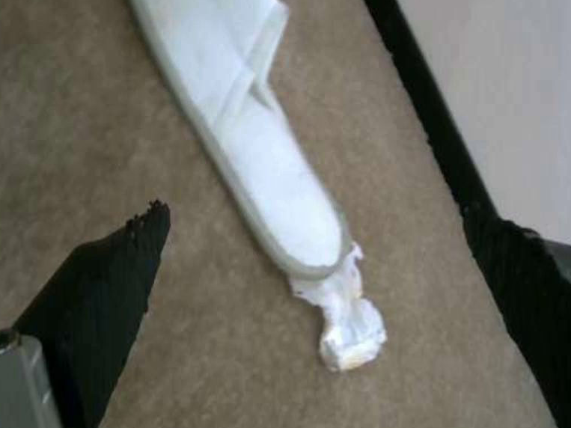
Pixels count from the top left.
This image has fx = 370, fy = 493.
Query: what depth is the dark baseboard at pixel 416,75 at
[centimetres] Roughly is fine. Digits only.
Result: 60
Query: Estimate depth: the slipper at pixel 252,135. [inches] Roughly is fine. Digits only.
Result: 11
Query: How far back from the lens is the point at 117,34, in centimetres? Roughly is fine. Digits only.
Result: 26
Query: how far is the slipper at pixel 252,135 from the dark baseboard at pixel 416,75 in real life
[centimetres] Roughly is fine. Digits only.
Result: 41
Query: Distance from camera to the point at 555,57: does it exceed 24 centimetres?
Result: Yes.
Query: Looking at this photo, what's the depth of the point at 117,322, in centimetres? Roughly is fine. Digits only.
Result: 9
